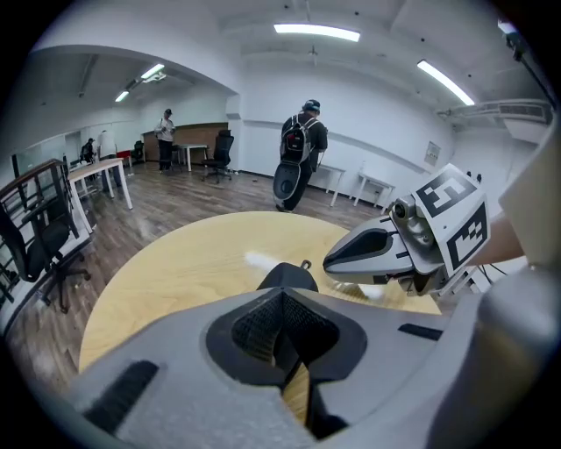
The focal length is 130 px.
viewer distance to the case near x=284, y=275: 0.13 m
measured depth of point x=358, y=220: 2.37 m
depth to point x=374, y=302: 0.17 m
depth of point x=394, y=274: 0.11 m
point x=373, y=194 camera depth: 3.23 m
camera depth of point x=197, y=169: 3.66 m
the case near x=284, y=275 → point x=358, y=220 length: 2.72 m
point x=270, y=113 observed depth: 2.84 m
